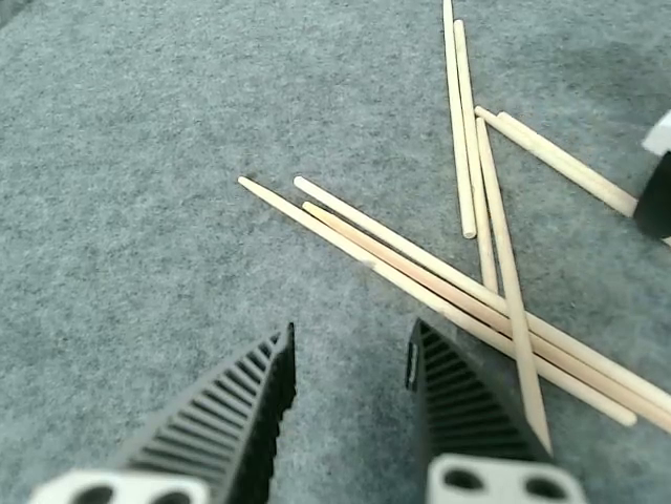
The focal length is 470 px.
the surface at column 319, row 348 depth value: 0.193 m
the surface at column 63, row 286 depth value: 0.225 m
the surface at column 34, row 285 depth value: 0.228 m
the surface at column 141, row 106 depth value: 0.284 m
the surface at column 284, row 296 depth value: 0.207 m
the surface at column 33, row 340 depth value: 0.212 m
